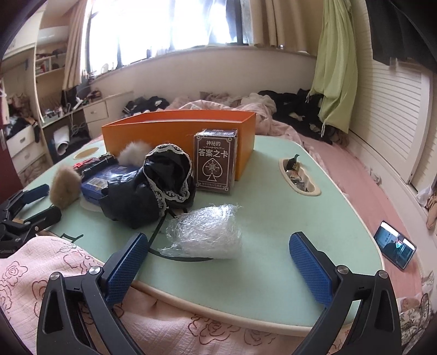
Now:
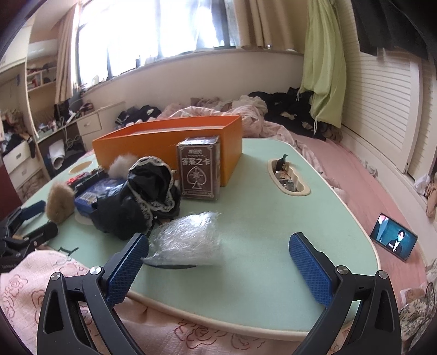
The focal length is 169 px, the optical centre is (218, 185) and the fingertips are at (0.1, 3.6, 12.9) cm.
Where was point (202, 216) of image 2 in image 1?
[223, 208]
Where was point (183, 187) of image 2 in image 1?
[197, 178]
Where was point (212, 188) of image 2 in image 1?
[227, 181]
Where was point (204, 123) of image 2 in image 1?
[219, 116]
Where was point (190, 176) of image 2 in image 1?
[206, 167]
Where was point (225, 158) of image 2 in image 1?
[241, 153]
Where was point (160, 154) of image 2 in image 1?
[176, 143]
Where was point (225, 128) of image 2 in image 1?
[243, 123]
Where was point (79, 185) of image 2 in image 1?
[86, 170]
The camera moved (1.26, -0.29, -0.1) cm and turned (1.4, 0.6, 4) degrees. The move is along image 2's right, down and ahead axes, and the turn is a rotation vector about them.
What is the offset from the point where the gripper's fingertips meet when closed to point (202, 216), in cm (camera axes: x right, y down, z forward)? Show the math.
Same point in image 1: (223, 208)
Lens distortion: small
With the camera's turn undone = (223, 208) rotated by (-1.4, -0.6, -4) degrees = (223, 212)
Parallax in x = 223 − 202 = 21 px
Pixels from centre = 223 − 218 = 5 px
Depth = (focal length × move right − pixels from centre × move ahead) / parallax = (169 × 1.26 − 5 × (-0.1)) / 21 = (212.94 − (-0.5)) / 21 = 213.44 / 21 = 10.2 cm
Right of the camera = (x − centre x) × depth / focal length = (202 − 218) × 10.2 / 169 = -1.0 cm
Down from the camera = (y − centre y) × depth / focal length = (216 − 185) × 10.2 / 169 = 1.9 cm
Offset = (right, down, depth) − fingertips = (-1.0, 1.9, 10.2) − (0.1, 3.6, 12.9) = (-1.1, -1.7, -2.7) cm
Between the fingers? no
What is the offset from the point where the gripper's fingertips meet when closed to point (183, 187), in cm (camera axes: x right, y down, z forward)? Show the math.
Same point in image 1: (197, 178)
Lens distortion: small
With the camera's turn undone = (197, 178) rotated by (-1.4, -0.6, -4) degrees = (195, 184)
Parallax in x = 195 − 183 = 12 px
Pixels from centre = 195 − 218 = -23 px
Depth = (focal length × move right − pixels from centre × move ahead) / parallax = (169 × 1.26 − (-23) × (-0.1)) / 12 = (212.94 − 2.3) / 12 = 210.64 / 12 = 17.6 cm
Right of the camera = (x − centre x) × depth / focal length = (183 − 218) × 17.6 / 169 = -3.6 cm
Down from the camera = (y − centre y) × depth / focal length = (187 − 185) × 17.6 / 169 = 0.2 cm
Offset = (right, down, depth) − fingertips = (-3.6, 0.2, 17.6) − (0.1, 3.6, 12.9) = (-3.7, -3.4, 4.7) cm
Between the fingers? no
